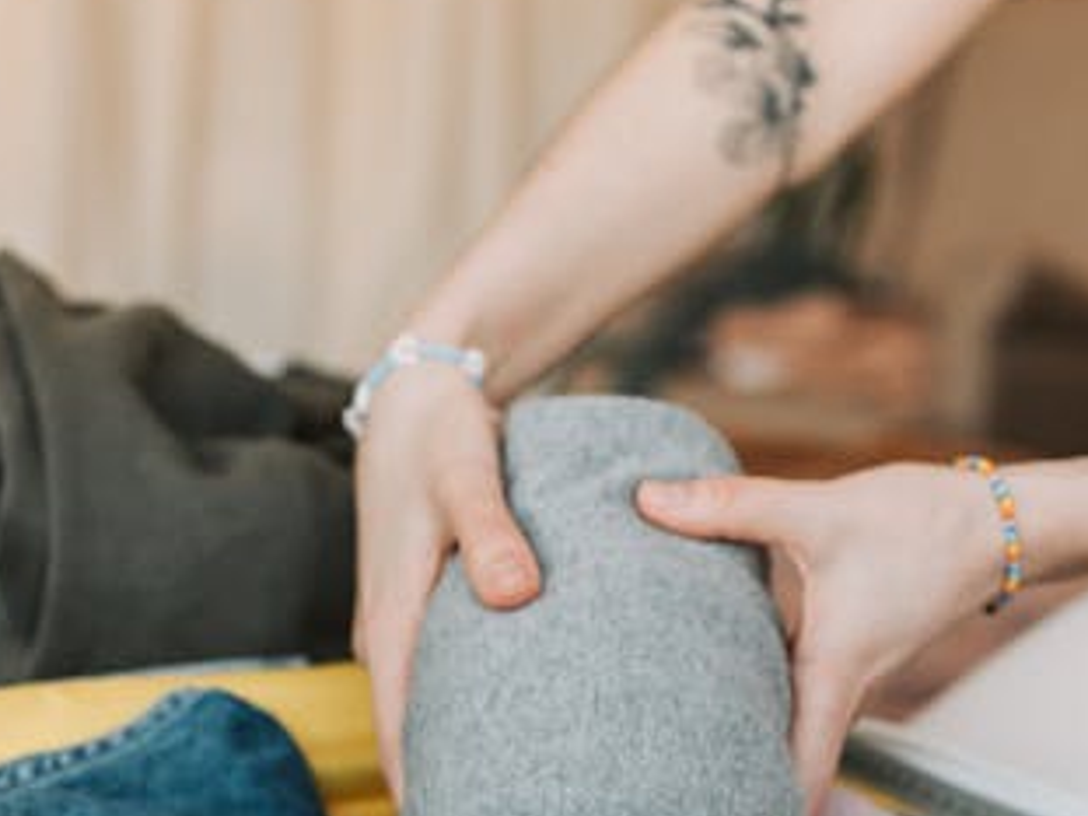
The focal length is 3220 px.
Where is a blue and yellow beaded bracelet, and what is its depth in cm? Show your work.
Pixel: (1005, 527)
Opposite edges: (988, 460), (1009, 600)
Span in pixels = √((1009 − 988)² + (600 − 460)²) = 142 px
Real span ≈ 5.9 cm
Distance = focal length × real span / span in pixels = 3220 × 5.9 / 142 = 133.8 cm
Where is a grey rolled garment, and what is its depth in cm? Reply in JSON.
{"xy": [603, 772], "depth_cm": 119.1}
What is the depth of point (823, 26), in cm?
166.0
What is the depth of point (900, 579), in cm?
132.9
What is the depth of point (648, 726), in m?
1.21
